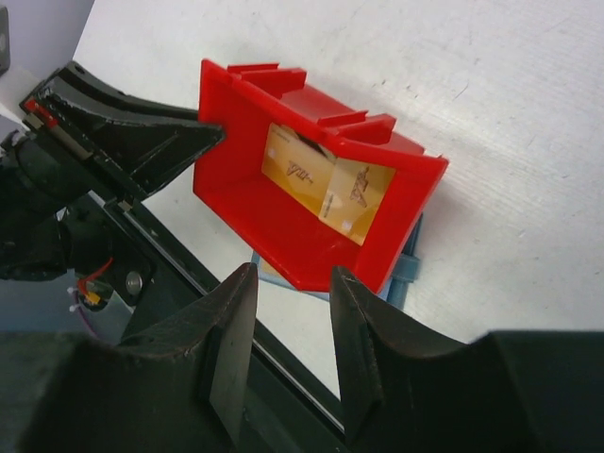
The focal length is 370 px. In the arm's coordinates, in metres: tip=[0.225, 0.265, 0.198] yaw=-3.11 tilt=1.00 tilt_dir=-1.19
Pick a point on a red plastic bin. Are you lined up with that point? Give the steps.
Red plastic bin: at (365, 137)
Going straight down, the gripper lands at: (380, 259)
Offset right in the picture ≈ 0.002 m
Offset up in the picture ≈ 0.076 m
Picture right, in the arm's axes = (cos(yaw), sin(yaw)) = (cos(-3.11), sin(-3.11)) = (-1.000, -0.032)
Picture up, in the arm's axes = (-sin(yaw), cos(yaw)) = (0.032, -1.000)
Move = offset right × picture right + offset up × picture up = 0.002 × (-1.000, -0.032) + 0.076 × (0.032, -1.000) = (0.000, -0.076) m
Goal = tip + move = (0.225, 0.265) + (0.000, -0.076) = (0.225, 0.189) m
Distance to move = √(0.000² + (-0.076)²) = 0.076 m
Lined up (within 0.02 m)? 0.076 ≥ 0.02, so no
